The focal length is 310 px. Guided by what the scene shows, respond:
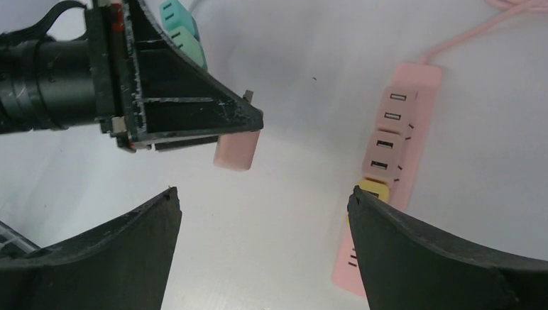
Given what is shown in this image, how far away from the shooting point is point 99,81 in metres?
0.18

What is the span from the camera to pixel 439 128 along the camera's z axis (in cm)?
30.9

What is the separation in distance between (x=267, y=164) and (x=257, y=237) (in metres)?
0.08

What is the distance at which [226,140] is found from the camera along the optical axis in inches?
8.44

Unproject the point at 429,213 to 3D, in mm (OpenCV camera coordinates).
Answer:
(145, 55, 288)

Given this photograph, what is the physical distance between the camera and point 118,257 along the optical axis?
8.4cm

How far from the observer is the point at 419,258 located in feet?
0.27

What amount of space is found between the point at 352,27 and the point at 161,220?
0.34 metres

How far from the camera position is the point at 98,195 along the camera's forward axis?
407 millimetres

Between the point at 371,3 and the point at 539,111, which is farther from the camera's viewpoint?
the point at 371,3

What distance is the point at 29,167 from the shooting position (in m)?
0.46

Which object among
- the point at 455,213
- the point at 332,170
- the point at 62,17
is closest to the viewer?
the point at 455,213

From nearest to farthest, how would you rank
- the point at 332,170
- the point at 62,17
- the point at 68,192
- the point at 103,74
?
the point at 103,74 < the point at 332,170 < the point at 68,192 < the point at 62,17

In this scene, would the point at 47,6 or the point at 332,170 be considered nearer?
the point at 332,170

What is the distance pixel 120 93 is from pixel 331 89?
23.9 centimetres

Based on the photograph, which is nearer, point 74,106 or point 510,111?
point 74,106

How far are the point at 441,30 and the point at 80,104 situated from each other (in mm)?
358

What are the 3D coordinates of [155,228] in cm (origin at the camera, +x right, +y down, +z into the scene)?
(-4.4, 2.7, 11.3)

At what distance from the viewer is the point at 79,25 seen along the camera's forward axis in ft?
1.73

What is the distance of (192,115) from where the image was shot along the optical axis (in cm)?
19.9

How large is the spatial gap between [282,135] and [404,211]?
15.2cm

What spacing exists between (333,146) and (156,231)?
0.25m

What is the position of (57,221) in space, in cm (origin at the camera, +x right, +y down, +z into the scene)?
(-30.1, 9.3, 41.3)
